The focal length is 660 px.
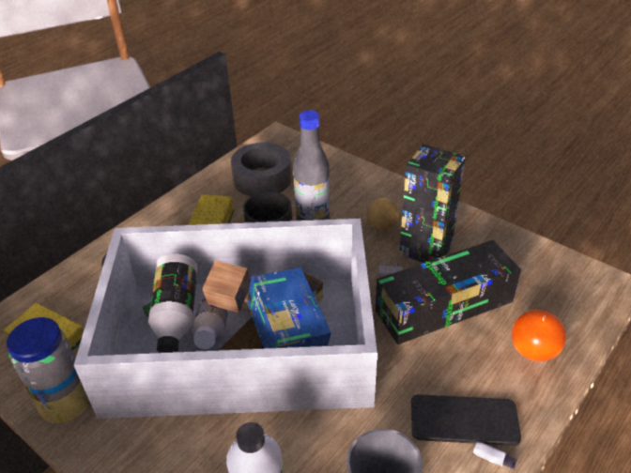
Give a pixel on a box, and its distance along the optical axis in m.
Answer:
(446, 291), 0.964 m

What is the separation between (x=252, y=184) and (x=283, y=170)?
0.210 ft

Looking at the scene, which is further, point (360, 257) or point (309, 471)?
point (360, 257)

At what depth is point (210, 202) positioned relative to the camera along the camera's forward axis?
1196mm

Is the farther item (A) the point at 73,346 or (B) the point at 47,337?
(A) the point at 73,346

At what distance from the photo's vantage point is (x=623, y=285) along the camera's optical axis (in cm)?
106.4

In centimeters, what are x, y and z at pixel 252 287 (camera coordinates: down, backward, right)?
(7.3, -94.5, -9.1)

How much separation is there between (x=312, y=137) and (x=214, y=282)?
0.284 metres

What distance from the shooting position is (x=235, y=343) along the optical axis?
37.18 inches

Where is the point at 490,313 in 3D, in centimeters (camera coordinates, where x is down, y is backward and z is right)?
(12.0, -102.7, 27.2)

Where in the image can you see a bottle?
[173, 300]

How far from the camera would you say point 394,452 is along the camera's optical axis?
2.620 feet

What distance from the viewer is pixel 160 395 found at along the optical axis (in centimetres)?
87.5

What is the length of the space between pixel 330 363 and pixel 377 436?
10.8 cm

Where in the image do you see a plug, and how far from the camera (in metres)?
(494, 455), 0.838 metres

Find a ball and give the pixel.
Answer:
(382, 214)

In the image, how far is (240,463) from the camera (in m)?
0.714

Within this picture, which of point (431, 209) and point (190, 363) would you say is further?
point (431, 209)

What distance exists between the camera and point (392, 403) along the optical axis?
91.2 centimetres

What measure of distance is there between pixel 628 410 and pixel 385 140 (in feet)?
4.306

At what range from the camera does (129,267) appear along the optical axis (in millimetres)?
1042
